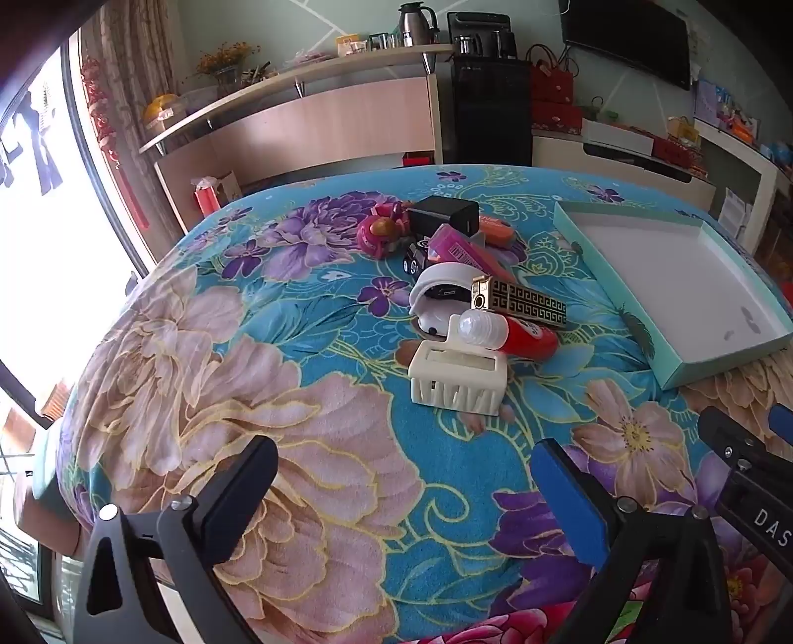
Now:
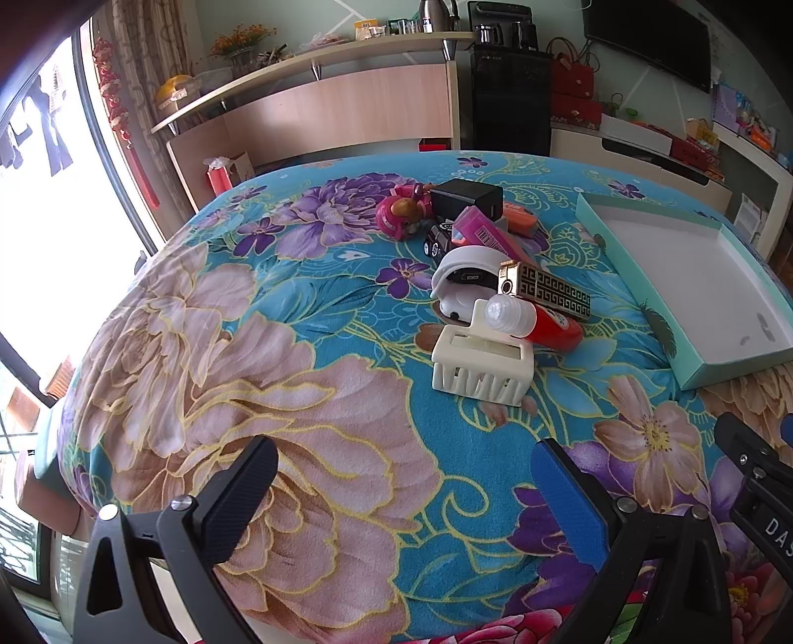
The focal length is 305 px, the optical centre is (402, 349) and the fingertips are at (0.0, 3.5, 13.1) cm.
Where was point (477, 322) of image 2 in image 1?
[452, 337]
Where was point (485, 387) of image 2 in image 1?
[461, 399]
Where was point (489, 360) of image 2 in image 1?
[464, 372]
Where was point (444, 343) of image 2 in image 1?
[420, 358]
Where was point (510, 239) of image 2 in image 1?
[486, 253]
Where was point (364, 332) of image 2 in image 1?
[347, 351]
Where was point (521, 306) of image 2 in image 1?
[492, 320]
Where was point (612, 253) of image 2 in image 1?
[589, 260]
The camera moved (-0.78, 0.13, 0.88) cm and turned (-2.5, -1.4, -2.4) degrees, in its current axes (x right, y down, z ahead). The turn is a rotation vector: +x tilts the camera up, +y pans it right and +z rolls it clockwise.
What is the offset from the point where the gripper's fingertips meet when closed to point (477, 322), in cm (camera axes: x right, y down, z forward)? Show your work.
In image 1: (452, 337)
Lens distortion: too large to triangulate
Depth by eye ≈ 15.4 cm
Right of the camera = (x − centre x) × depth / focal length = (477 − 402) × 15.4 / 305 = 3.8 cm
Down from the camera = (y − centre y) × depth / focal length = (322 − 349) × 15.4 / 305 = -1.4 cm
Offset = (right, down, depth) − fingertips = (3.8, -1.4, 15.4) − (0.0, 3.5, 13.1) = (3.8, -4.9, 2.3) cm
Between the fingers? no
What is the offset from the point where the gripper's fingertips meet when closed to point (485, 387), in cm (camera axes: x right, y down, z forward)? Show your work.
In image 1: (461, 399)
Lens distortion: small
With the camera's turn undone = (461, 399) rotated by (2.5, 1.4, 2.4) degrees = (466, 388)
Parallax in x = 466 − 485 = -19 px
Pixels from centre = 466 − 402 = 64 px
Depth = (focal length × move right − pixels from centre × move ahead) / parallax = (305 × (-0.78) − 64 × 0.88) / (-19) = (-237.9 − 56.32) / (-19) = -294.22 / (-19) = 15.5 cm
Right of the camera ≈ 4.4 cm
Down from the camera ≈ 2.0 cm
Offset = (right, down, depth) − fingertips = (4.4, 2.0, 15.5) − (0.0, 3.5, 13.1) = (4.4, -1.5, 2.4) cm
Between the fingers? no
